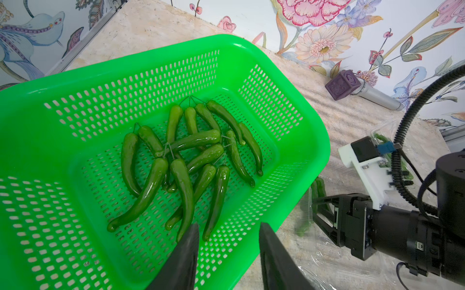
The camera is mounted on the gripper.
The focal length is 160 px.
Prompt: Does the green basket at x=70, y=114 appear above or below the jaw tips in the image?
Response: above

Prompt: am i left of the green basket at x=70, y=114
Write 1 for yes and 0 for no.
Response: 0

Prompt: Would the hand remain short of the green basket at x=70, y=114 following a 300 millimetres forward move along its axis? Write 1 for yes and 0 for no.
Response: 0

